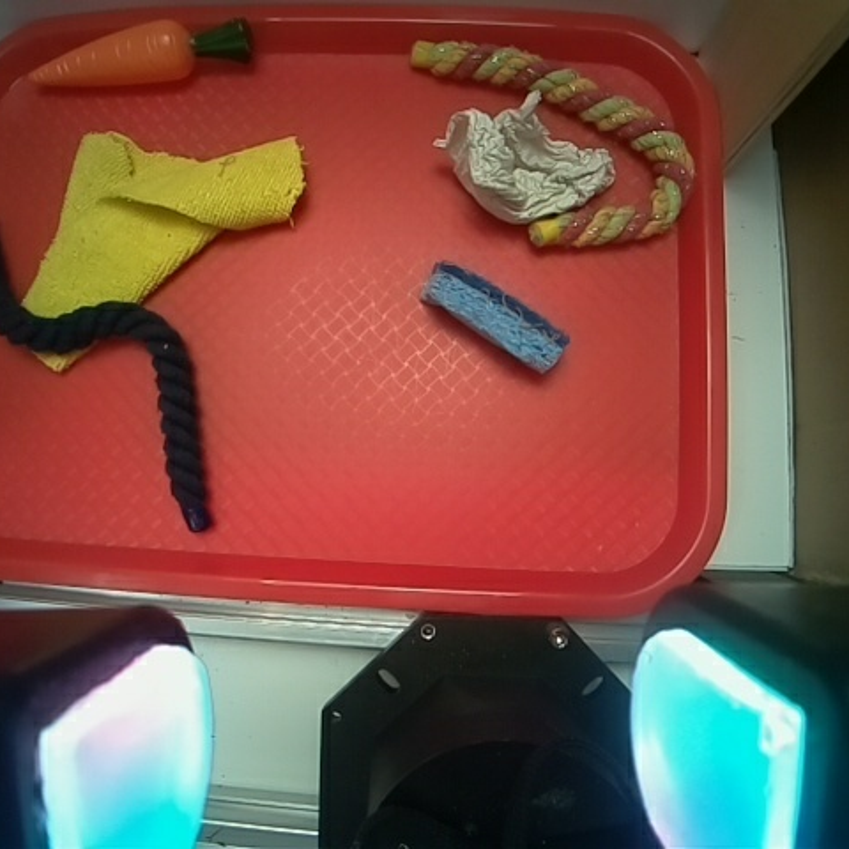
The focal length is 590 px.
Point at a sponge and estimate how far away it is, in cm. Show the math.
Location: (497, 317)
Endpoints: (430, 275), (561, 357)
Size in the image = sqrt((561 - 430)^2 + (357 - 275)^2) = 155 px
True size: about 7.2 cm
Depth = focal length * true size / size in the image = 590 * 7.2 / 155 = 27.4 cm
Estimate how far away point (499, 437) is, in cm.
28.8
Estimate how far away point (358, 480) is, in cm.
28.9
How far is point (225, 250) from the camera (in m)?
0.304
